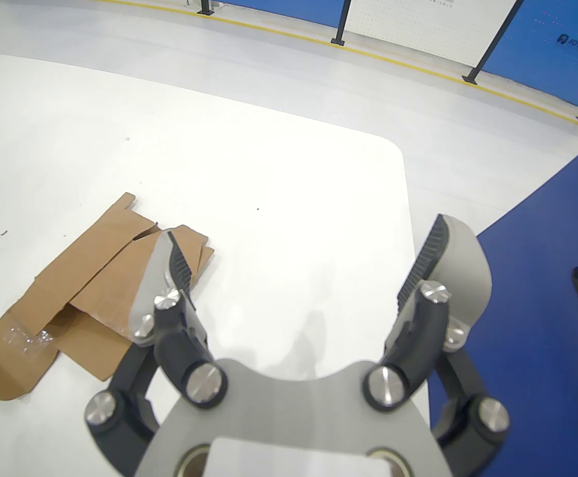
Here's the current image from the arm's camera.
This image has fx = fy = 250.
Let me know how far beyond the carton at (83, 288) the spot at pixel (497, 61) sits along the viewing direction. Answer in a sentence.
My estimate is 195.8 cm.
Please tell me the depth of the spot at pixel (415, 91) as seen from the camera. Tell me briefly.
Roughly 216.3 cm from the viewpoint.
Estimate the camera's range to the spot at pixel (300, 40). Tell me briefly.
Roughly 246.5 cm from the viewpoint.
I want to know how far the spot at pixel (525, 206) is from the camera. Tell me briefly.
Approximately 28.8 cm.
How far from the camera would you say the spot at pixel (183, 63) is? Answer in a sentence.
The camera is 188.5 cm from the spot at pixel (183, 63).
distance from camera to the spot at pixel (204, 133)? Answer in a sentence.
That's 42.6 cm.
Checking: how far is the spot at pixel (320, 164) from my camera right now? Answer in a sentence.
The depth is 42.6 cm.
